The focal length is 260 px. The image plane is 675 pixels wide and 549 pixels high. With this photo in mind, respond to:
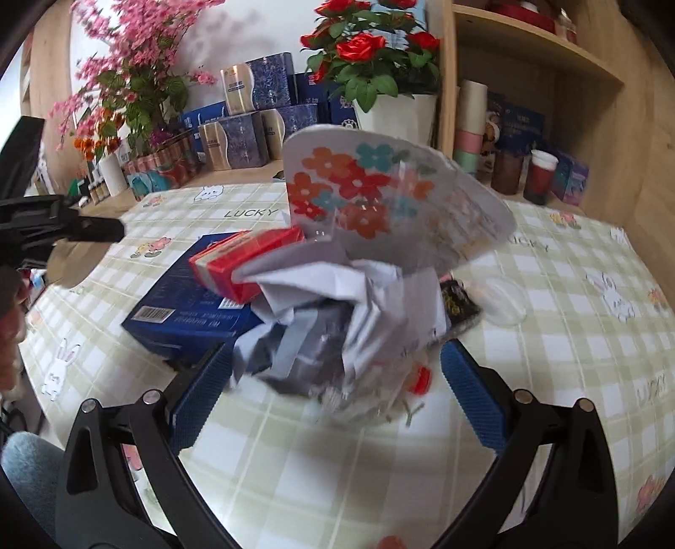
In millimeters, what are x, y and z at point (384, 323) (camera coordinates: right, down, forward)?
(19, 21, 101)

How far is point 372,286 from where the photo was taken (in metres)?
0.099

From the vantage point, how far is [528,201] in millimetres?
449

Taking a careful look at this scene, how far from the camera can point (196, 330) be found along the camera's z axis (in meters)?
0.144

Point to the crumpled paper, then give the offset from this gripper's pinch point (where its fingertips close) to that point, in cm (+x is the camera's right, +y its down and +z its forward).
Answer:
(374, 315), offset (1.3, -2.0, -3.2)

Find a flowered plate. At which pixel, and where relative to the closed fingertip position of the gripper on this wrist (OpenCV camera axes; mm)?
(380, 203), offset (18, -68, -12)

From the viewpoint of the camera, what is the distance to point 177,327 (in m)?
0.146

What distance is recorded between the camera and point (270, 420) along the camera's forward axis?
0.154m

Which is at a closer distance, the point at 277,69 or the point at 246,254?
the point at 246,254

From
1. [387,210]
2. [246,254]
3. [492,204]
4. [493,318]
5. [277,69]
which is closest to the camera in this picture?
[492,204]

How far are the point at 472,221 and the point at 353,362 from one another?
8.0 cm

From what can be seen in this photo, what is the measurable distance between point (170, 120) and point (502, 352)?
3.944 feet

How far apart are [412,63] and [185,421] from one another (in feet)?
1.615

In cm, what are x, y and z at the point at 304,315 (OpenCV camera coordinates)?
(-1.5, 1.9, 11.2)

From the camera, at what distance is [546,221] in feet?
1.093

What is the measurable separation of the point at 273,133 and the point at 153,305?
0.655m

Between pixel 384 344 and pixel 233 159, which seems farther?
pixel 233 159

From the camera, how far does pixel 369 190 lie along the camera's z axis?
0.113m

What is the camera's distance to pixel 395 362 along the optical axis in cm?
12.3
